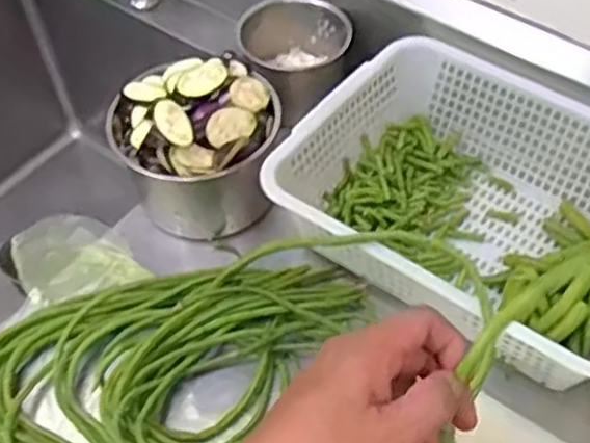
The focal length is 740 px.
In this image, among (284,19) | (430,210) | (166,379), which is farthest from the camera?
(284,19)

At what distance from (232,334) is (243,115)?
0.730 feet

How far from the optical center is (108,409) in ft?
2.105

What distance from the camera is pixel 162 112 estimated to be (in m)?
0.746

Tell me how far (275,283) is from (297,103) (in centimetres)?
23.7

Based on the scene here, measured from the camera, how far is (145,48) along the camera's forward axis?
4.522 ft

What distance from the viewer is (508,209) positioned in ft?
2.767

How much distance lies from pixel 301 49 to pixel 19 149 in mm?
616

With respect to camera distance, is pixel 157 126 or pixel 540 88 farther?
pixel 540 88

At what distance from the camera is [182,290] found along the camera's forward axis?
29.42 inches

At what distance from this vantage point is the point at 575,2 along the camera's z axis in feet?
2.454

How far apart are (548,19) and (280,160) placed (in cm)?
32.1

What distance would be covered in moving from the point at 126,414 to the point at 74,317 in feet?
0.442

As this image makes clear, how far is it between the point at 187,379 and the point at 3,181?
0.768 metres

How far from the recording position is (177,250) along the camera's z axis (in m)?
0.848

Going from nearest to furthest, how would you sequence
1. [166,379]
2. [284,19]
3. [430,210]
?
[166,379] < [430,210] < [284,19]

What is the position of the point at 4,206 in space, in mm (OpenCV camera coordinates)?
(-510, -24, 1346)

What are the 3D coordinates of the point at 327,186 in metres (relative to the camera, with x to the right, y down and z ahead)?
(0.038, -0.038, 0.827)

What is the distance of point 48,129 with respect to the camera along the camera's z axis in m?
1.366

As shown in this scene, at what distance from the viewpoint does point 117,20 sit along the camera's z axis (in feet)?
4.307

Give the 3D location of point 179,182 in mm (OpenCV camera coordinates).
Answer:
(-117, -39, 769)

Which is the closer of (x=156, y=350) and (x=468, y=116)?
(x=156, y=350)
